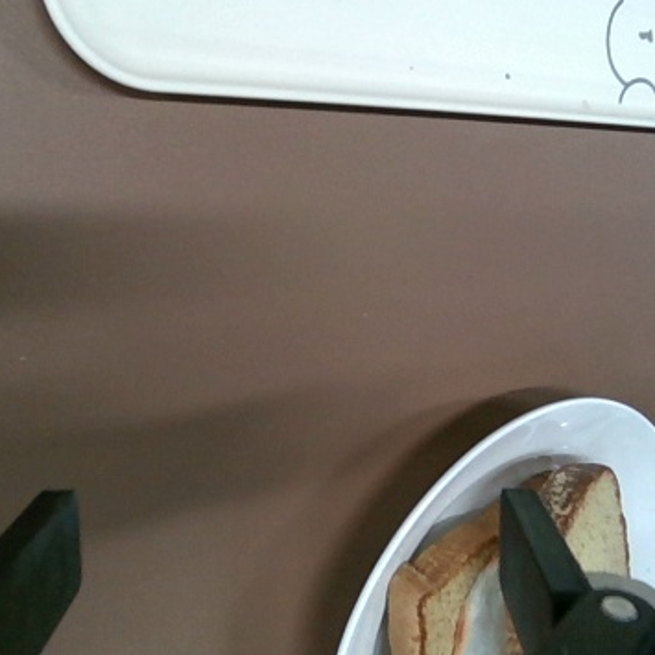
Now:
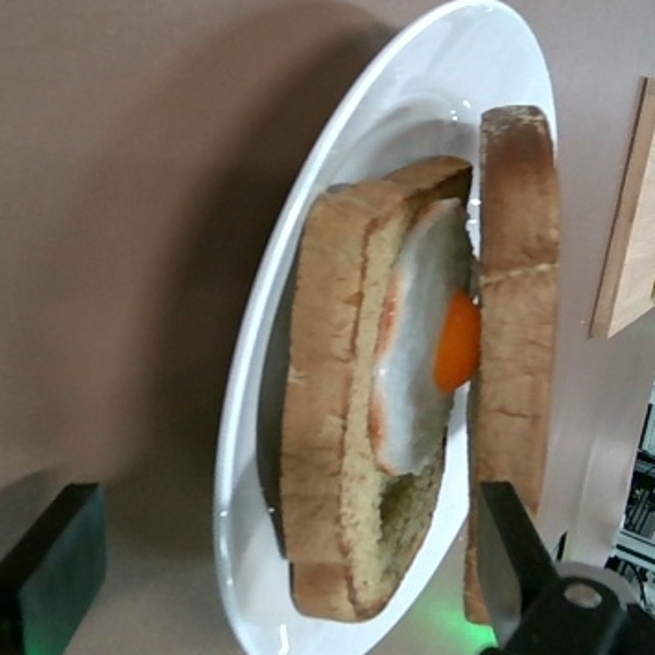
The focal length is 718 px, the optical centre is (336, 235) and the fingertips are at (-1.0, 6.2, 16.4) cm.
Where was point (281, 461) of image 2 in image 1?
out of view
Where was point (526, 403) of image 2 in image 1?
out of view
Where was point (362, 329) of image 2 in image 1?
[431, 649]
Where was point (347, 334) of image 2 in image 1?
out of view
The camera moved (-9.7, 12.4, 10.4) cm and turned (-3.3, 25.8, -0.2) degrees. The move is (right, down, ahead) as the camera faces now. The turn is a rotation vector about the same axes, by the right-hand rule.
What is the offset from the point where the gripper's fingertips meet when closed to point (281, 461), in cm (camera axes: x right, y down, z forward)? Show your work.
Match in image 1: out of view, so can't triangulate
Depth ≈ 17.3 cm
Right of the camera = (x - centre x) * depth / focal length = (281 - 336) * 17.3 / 718 = -1.3 cm
Down from the camera = (y - centre y) * depth / focal length = (461 - 235) * 17.3 / 718 = 5.4 cm
Offset = (right, down, depth) - fingertips = (-1.3, 5.4, 17.3) - (-1.0, 6.2, 16.4) = (-0.3, -0.8, 0.9) cm
Between the fingers? maybe
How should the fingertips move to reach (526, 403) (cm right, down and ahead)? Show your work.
Match in image 1: out of view, so can't triangulate
Depth ≈ 18.7 cm
Right of the camera = (x - centre x) * depth / focal length = (526 - 336) * 18.7 / 718 = 4.9 cm
Down from the camera = (y - centre y) * depth / focal length = (403 - 235) * 18.7 / 718 = 4.4 cm
Offset = (right, down, depth) - fingertips = (4.9, 4.4, 18.7) - (-1.0, 6.2, 16.4) = (5.9, -1.8, 2.3) cm
Between the fingers? no
